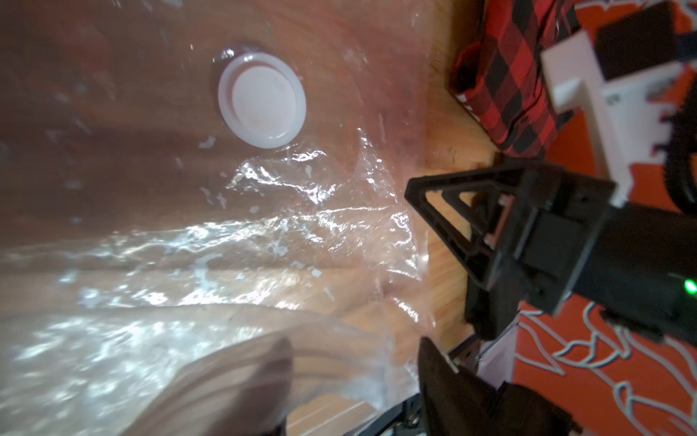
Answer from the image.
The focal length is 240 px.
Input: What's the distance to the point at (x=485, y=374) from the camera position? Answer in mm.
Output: It's roughly 480 mm from the lens.
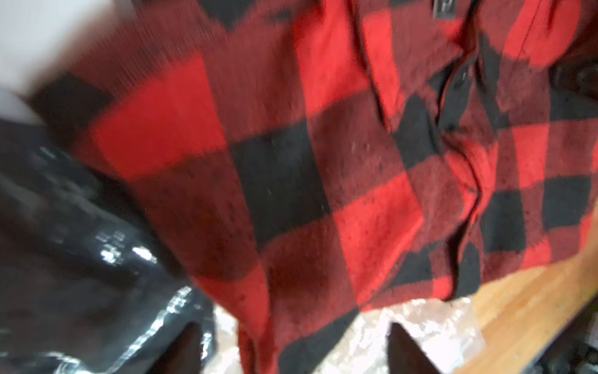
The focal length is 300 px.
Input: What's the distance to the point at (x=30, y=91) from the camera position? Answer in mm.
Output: It's roughly 79 mm from the lens.
